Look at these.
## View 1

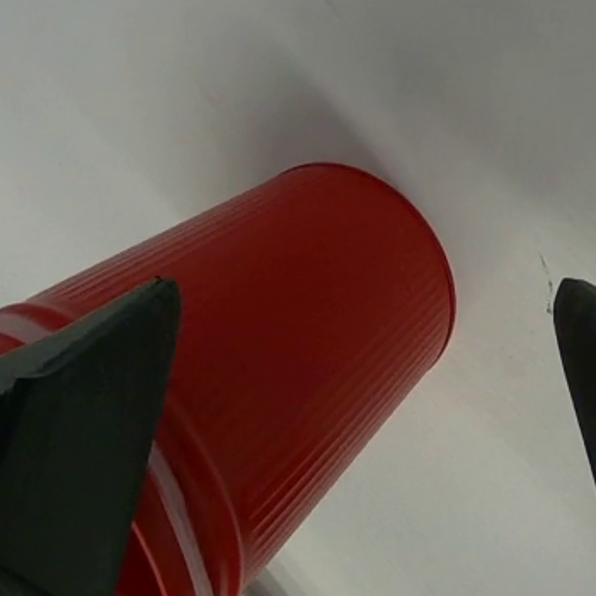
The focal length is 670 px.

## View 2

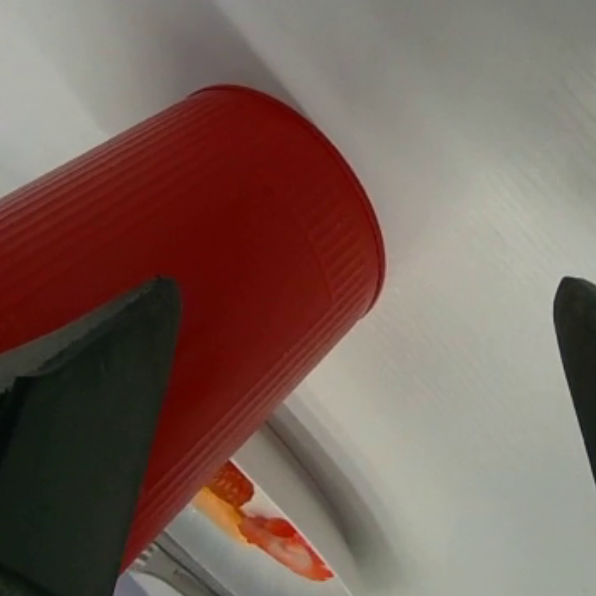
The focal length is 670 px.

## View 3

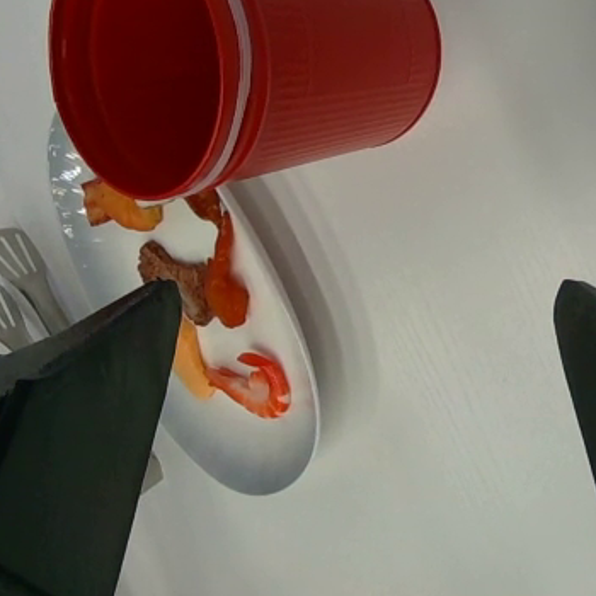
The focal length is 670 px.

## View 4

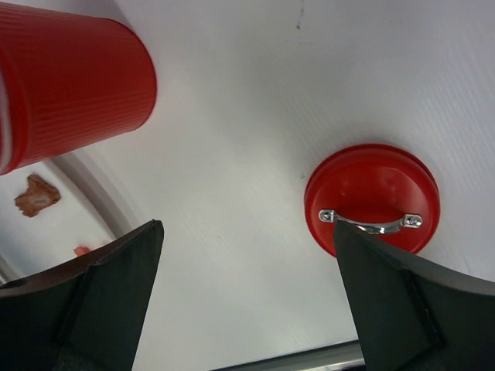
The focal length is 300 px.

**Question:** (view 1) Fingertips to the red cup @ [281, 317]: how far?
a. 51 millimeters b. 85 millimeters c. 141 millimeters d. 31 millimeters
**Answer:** a

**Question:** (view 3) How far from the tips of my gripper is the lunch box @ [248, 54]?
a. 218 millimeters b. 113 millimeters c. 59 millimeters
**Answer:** b

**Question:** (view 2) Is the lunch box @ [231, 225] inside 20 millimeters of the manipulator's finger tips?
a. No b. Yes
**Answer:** a

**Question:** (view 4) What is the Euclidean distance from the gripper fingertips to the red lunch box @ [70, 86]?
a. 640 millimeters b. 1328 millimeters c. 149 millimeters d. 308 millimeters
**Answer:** c

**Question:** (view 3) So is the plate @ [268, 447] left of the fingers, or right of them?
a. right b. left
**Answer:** b

